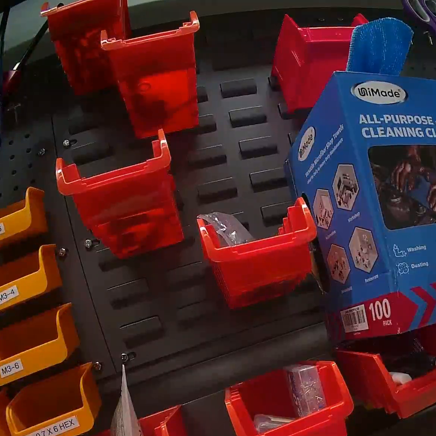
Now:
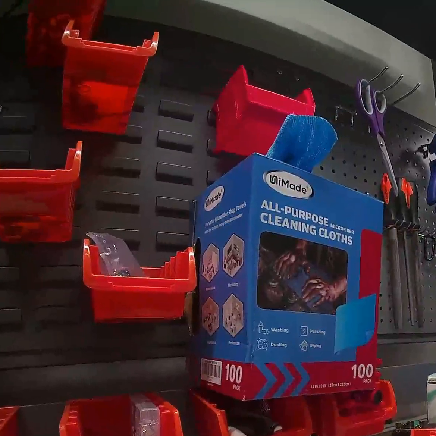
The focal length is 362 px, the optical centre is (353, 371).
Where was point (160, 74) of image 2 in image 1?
[210, 62]
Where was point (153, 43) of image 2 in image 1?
[193, 22]
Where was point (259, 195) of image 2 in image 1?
[353, 111]
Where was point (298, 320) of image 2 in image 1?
[433, 233]
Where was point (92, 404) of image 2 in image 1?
[249, 384]
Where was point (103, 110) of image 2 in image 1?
[170, 105]
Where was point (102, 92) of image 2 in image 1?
[163, 84]
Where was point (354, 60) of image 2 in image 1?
out of view
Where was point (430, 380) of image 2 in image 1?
out of view
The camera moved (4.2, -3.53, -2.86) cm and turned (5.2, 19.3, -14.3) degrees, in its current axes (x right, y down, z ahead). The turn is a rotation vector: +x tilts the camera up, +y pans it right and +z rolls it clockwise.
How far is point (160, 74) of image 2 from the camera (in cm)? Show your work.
In image 1: (210, 62)
Lens distortion: too large to triangulate
Depth ≈ 44.7 cm
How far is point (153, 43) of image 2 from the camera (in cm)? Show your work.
In image 1: (193, 22)
Lens distortion: too large to triangulate
Depth ≈ 30.4 cm
